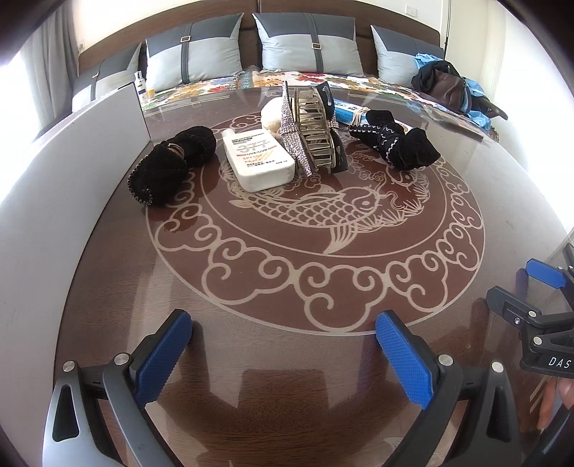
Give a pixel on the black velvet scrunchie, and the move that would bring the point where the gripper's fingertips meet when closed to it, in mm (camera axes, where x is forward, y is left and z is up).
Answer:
(172, 162), offset (28, 90, 107)

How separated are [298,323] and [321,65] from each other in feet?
4.055

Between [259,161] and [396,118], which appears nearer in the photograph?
[259,161]

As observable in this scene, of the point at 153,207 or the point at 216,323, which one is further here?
the point at 153,207

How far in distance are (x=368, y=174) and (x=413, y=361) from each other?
0.174 metres

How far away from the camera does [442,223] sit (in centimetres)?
15.7

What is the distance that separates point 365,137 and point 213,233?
0.190 m

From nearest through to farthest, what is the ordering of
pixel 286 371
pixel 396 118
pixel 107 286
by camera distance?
pixel 286 371, pixel 107 286, pixel 396 118

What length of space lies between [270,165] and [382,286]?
0.124m

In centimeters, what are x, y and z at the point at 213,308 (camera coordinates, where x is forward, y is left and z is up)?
(11.9, 3.8, -3.4)

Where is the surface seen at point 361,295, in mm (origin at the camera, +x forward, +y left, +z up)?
(122, -47, -27)

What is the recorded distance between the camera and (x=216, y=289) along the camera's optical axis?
0.126 meters

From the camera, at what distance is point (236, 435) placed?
0.078m

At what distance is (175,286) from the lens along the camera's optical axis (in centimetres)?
12.6

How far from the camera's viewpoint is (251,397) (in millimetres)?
91

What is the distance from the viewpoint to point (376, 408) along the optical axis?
84 mm

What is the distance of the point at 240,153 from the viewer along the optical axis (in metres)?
0.184

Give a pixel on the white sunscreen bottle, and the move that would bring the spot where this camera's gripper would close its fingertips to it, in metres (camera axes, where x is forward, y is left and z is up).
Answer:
(258, 162), offset (0.044, 0.019, 0.108)

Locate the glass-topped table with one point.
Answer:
[287,359]

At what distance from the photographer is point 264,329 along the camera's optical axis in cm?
11.2
